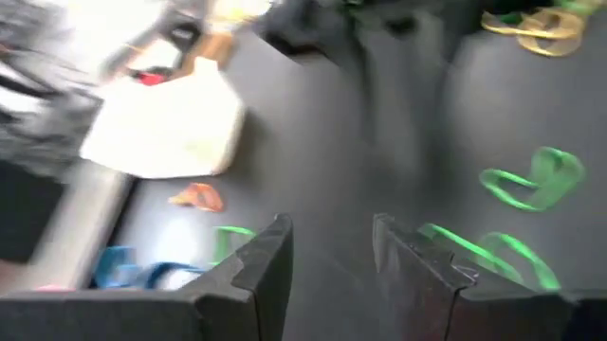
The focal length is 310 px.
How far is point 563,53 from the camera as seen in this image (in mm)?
277

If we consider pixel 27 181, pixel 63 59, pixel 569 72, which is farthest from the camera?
pixel 63 59

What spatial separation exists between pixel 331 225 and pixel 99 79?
11.399 feet

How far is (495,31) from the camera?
0.317 m

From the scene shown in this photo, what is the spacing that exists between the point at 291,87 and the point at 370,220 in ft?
0.736

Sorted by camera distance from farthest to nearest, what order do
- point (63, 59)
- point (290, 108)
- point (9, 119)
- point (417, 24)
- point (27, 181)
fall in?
1. point (63, 59)
2. point (9, 119)
3. point (27, 181)
4. point (290, 108)
5. point (417, 24)

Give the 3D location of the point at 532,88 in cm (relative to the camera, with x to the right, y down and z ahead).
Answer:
(20.6, -7.7, 27.6)

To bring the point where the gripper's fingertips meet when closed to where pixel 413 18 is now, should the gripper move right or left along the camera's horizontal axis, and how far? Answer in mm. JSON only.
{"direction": "right", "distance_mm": 58}

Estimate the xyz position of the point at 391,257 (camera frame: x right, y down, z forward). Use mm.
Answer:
(24, 24, 86)

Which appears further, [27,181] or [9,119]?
[9,119]

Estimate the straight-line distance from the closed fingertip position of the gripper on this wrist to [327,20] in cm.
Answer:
14.9

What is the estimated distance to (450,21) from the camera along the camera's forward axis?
164 mm

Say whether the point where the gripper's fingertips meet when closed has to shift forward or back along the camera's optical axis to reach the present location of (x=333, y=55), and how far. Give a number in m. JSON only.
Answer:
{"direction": "forward", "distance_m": 0.090}

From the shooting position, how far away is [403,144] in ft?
1.014

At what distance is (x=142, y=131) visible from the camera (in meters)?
0.479

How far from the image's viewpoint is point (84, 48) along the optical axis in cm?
332.5

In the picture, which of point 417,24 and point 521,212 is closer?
point 417,24

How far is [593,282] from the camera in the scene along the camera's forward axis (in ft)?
0.665

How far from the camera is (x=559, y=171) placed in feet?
0.781

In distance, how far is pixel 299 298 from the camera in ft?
0.942

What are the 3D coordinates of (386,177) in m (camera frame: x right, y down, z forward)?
(0.079, 0.004, 0.302)

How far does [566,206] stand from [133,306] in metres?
0.288

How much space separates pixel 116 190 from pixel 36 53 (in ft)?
12.969

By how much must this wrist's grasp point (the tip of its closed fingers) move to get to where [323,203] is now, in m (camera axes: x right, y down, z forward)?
(0.008, 0.012, 0.211)

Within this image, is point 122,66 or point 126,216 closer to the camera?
point 126,216

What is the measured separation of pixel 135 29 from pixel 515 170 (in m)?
3.688

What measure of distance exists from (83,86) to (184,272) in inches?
134.81
